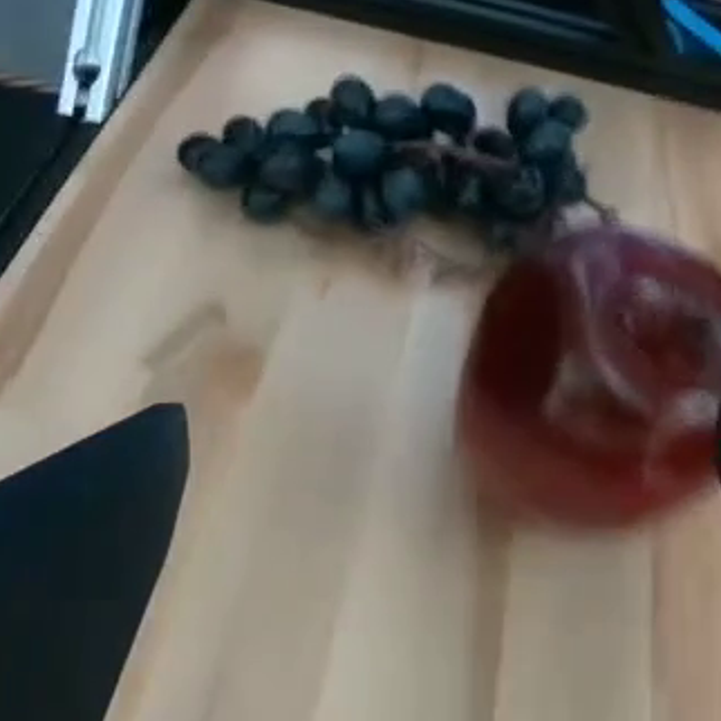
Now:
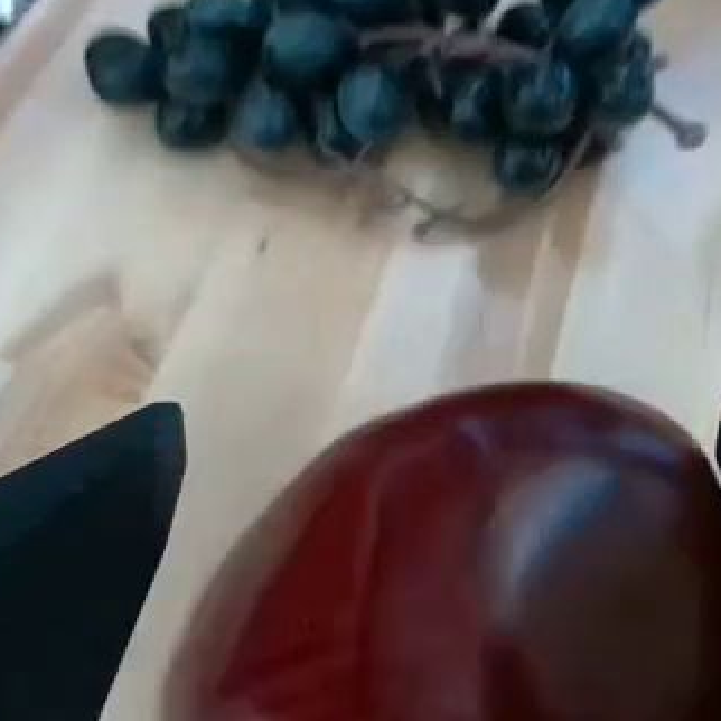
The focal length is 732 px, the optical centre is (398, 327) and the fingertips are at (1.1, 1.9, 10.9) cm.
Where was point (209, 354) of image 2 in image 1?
[296, 364]
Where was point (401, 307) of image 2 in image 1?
[428, 330]
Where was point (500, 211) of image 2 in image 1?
[487, 265]
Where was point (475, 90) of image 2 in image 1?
[474, 184]
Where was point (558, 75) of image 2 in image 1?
[534, 175]
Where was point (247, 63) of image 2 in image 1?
[314, 161]
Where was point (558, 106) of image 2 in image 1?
[536, 194]
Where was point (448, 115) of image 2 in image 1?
[456, 200]
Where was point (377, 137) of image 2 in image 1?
[407, 214]
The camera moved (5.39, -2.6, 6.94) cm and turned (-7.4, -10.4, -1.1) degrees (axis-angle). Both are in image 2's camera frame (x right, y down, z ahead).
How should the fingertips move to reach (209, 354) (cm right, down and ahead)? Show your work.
Same point in image 1: (296, 364)
Lens distortion: small
Corrected for the turn = (296, 364) rotated by (7.4, 10.4, 1.1) degrees = (430, 268)
Shift in x = 430 - 209 = 221 px
Pixels from centre = 430 - 398 = 32 px
Depth = (focal length × move right - pixels from centre × move ahead) / shift = (732 × 5.39 - 32 × 6.94) / 221 = (3945.48 - 222.08) / 221 = 3723.4 / 221 = 16.8 cm
Right of the camera = (x - centre x) × depth / focal length = (209 - 398) × 16.8 / 732 = -4.3 cm
Down from the camera = (y - centre y) × depth / focal length = (354 - 327) × 16.8 / 732 = 0.6 cm
Offset = (right, down, depth) - fingertips = (-4.3, 0.6, 16.8) - (1.1, 1.9, 10.9) = (-5.4, -1.3, 5.9) cm
Is that point where the fingertips would close? no
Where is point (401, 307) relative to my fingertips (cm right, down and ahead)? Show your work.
Same point in image 1: (428, 330)
Lens distortion: small
Corrected for the turn = (428, 330) rotated by (7.4, 10.4, 1.1) degrees = (565, 236)
Shift in x = 565 - 401 = 164 px
Pixels from centre = 565 - 398 = 167 px
Depth = (focal length × move right - pixels from centre × move ahead) / shift = (732 × 5.39 - 167 × 6.94) / 164 = (3945.48 - 1158.98) / 164 = 2786.5 / 164 = 17.0 cm
Right of the camera = (x - centre x) × depth / focal length = (401 - 398) × 17.0 / 732 = 0.1 cm
Down from the camera = (y - centre y) × depth / focal length = (307 - 327) × 17.0 / 732 = -0.5 cm
Offset = (right, down, depth) - fingertips = (0.1, -0.5, 17.0) - (1.1, 1.9, 10.9) = (-1.0, -2.4, 6.1) cm
Is that point where the fingertips would close? no
